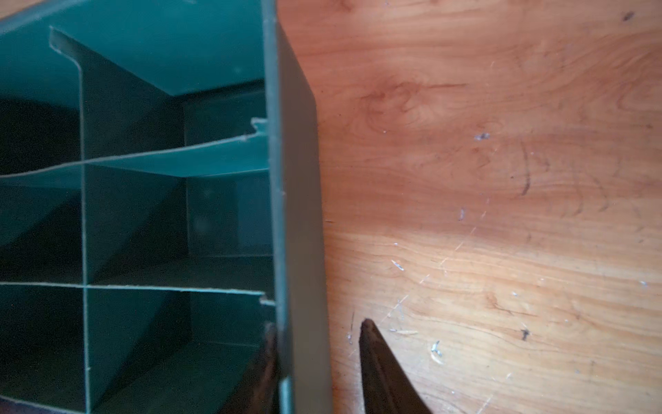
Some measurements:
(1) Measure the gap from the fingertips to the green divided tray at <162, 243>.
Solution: 13.0 cm
